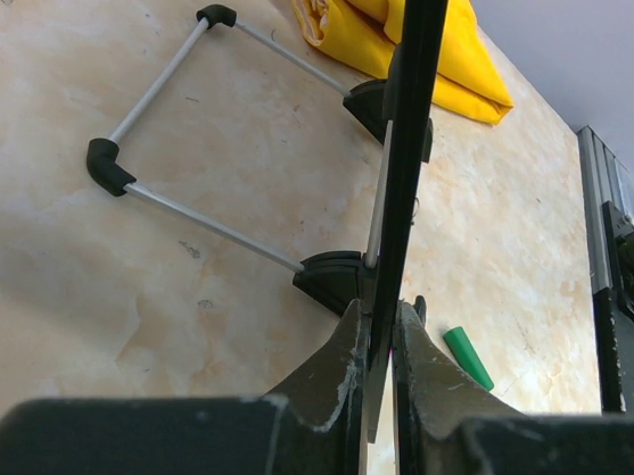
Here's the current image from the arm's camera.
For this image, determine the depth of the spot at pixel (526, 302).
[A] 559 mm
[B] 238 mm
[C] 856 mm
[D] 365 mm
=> [D] 365 mm
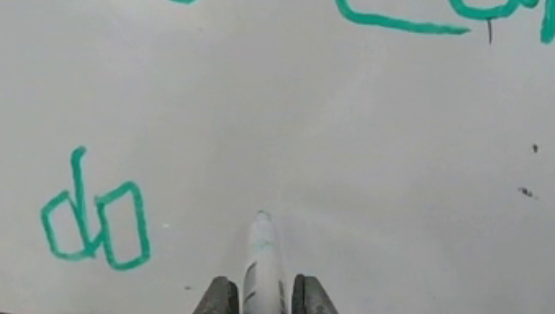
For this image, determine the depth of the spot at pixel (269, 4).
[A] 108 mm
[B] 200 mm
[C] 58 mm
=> [B] 200 mm
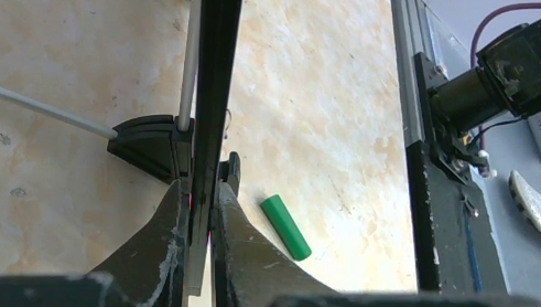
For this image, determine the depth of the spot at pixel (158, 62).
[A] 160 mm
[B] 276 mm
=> [B] 276 mm
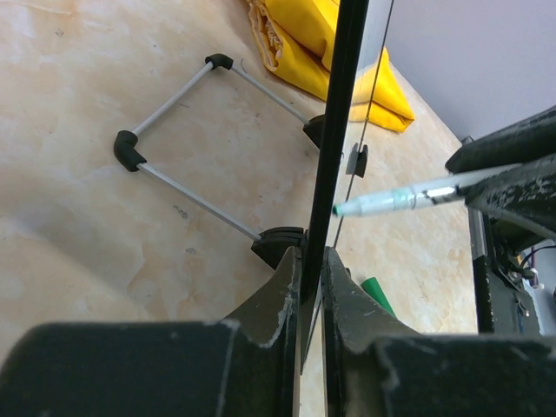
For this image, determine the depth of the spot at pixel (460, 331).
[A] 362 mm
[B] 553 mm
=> [A] 362 mm
